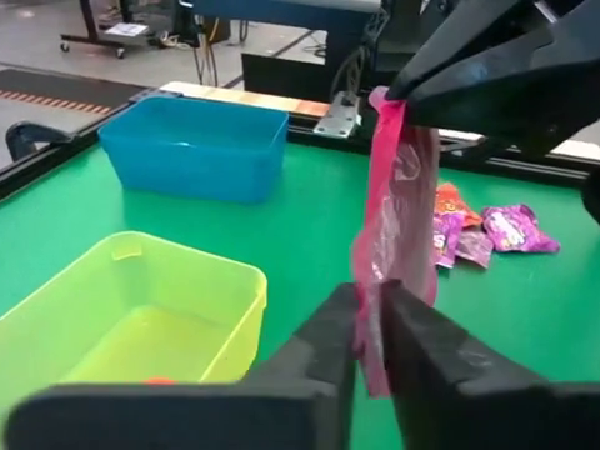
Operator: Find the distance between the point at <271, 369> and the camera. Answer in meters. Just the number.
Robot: 0.063
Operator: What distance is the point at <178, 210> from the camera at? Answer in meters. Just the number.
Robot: 0.439
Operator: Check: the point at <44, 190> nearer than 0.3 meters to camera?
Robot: No.
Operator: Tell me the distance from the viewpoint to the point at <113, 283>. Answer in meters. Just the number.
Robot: 0.303
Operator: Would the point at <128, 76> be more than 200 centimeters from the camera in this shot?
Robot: Yes.
